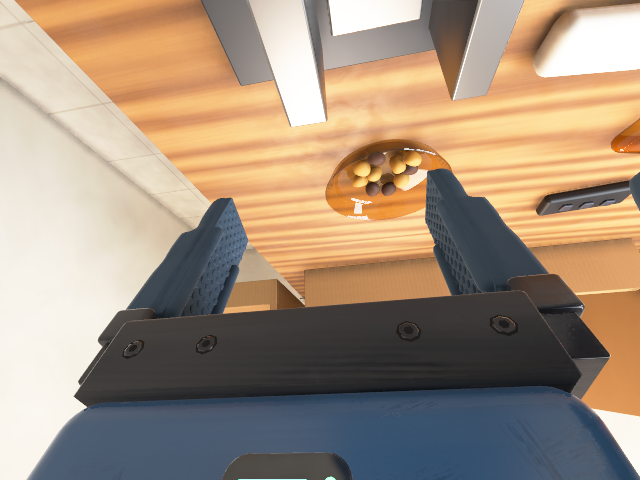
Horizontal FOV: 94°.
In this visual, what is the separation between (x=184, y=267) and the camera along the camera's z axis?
0.355 feet

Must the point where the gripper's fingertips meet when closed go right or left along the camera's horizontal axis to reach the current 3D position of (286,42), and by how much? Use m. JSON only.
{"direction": "left", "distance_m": 0.024}

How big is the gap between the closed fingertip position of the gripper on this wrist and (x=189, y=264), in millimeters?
73

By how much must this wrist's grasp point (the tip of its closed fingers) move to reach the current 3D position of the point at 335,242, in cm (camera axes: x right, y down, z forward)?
(3.2, 2.2, 55.8)

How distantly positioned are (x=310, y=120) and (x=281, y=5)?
0.258 ft

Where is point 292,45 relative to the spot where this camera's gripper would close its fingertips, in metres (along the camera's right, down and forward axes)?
(-0.021, -0.097, 0.022)

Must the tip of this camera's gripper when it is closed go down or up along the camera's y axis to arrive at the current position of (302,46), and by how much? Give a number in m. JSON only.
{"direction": "up", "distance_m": 0.097}

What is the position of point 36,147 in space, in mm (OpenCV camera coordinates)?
(-1086, -354, 1145)

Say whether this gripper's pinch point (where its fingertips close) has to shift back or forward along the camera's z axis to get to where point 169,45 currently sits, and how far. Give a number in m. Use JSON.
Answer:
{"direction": "forward", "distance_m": 0.126}

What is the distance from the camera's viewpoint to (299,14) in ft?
0.52

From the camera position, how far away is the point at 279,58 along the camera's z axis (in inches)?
7.13

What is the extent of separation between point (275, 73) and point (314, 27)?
43 millimetres

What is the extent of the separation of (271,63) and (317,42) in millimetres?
49

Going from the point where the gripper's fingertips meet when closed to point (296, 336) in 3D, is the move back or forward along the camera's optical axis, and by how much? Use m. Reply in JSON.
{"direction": "back", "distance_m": 0.089}

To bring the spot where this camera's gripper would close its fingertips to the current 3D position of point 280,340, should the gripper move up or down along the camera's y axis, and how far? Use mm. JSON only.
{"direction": "down", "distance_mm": 37}

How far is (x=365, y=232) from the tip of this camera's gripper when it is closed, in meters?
0.52

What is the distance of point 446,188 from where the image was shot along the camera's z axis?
122 mm

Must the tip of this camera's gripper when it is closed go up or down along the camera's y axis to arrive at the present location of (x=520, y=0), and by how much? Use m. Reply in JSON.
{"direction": "up", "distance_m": 0.111}

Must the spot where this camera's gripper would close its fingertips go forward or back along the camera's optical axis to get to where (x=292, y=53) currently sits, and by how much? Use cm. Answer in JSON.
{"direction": "forward", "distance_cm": 2.6}

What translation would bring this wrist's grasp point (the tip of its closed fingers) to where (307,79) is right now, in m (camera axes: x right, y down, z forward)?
(-0.013, -0.089, 0.042)
